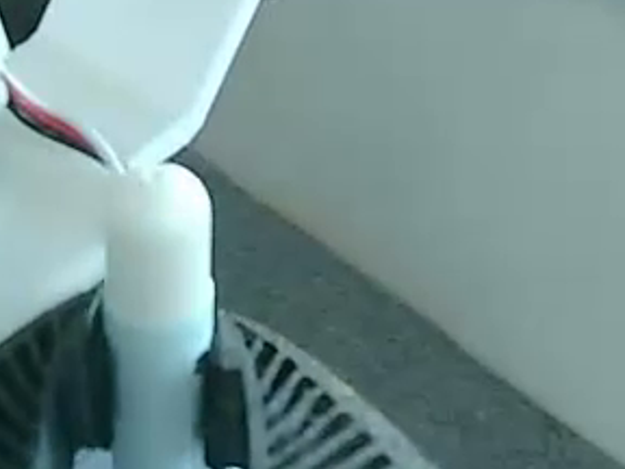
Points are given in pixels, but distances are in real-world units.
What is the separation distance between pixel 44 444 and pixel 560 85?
415 mm

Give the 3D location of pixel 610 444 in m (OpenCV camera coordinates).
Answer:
(0.146, 0.102, 0.516)

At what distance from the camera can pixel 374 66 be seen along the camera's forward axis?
0.55 metres

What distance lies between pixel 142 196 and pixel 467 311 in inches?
17.77

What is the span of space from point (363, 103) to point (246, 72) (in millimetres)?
95

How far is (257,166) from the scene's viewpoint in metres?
0.63

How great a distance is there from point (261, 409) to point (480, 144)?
1.397ft

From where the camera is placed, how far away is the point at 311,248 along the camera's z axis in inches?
23.36

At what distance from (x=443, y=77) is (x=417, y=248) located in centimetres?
10.0

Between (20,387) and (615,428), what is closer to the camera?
(20,387)

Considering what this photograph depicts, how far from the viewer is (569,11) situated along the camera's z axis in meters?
0.47

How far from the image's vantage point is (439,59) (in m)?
0.52

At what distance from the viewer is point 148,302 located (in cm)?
11.7

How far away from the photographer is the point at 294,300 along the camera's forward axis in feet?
1.80

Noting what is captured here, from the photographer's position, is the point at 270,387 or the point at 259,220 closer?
the point at 270,387

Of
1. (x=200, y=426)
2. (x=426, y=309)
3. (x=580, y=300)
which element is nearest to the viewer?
(x=200, y=426)

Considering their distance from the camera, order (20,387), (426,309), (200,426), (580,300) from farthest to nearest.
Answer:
(426,309), (580,300), (200,426), (20,387)

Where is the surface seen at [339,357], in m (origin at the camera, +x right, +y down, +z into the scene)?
(0.014, 0.063, 0.519)

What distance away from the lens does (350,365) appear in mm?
517

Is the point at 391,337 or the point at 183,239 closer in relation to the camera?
the point at 183,239

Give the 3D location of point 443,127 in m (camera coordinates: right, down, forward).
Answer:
(0.070, -0.058, 0.530)

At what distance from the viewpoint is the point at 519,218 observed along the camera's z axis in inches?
20.23

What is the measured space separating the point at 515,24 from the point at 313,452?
0.42 m
